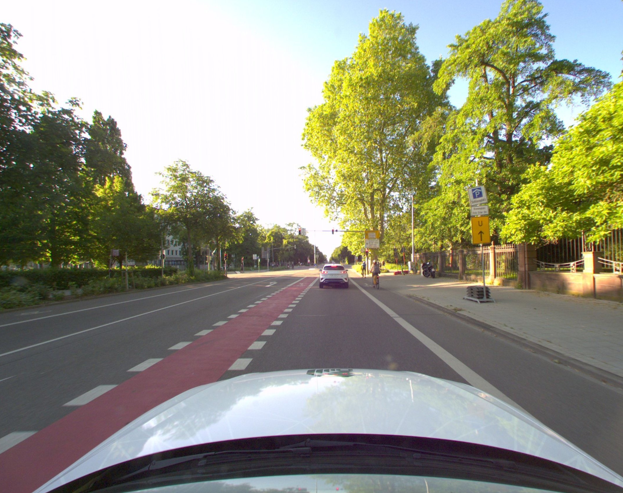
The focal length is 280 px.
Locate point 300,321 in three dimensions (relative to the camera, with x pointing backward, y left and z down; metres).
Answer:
(-7.33, 0.26, 1.94)

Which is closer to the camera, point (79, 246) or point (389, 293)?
point (389, 293)

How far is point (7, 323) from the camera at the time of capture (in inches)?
347

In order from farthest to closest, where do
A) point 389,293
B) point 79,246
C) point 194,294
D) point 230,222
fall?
point 230,222
point 79,246
point 194,294
point 389,293

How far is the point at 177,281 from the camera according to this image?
24541mm

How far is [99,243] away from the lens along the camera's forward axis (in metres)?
25.3

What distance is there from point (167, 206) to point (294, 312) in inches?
1020

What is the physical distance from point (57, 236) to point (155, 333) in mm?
22381

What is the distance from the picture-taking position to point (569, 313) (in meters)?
6.59

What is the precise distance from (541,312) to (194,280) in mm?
26560

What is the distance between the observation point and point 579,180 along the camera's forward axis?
803 centimetres

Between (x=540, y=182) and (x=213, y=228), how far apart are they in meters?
25.8

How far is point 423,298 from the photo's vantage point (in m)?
10.8

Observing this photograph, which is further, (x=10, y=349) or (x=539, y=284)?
(x=539, y=284)

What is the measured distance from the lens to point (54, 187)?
12666 millimetres

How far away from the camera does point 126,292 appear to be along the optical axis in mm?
17997

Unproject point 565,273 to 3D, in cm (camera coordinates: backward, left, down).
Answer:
(-960, -908, 96)

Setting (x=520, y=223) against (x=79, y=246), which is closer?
(x=520, y=223)

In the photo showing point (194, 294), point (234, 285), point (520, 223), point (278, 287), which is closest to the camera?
point (520, 223)

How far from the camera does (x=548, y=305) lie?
771cm

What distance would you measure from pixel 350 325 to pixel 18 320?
10.6m

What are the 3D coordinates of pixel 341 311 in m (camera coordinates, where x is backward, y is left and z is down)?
(-8.77, -0.95, 2.02)

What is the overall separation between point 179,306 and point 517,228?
41.8ft
